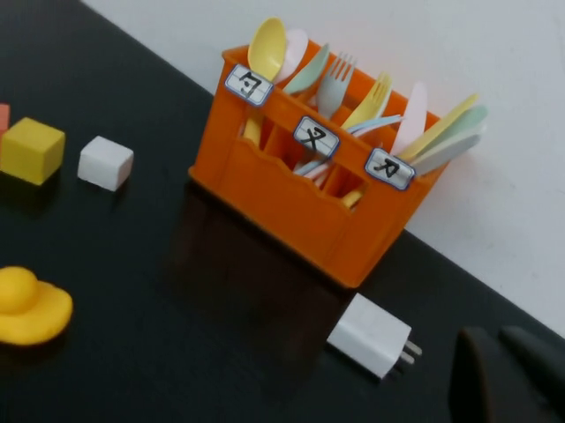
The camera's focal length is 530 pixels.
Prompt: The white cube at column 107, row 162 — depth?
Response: about 453mm

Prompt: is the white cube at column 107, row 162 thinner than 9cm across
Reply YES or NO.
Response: YES

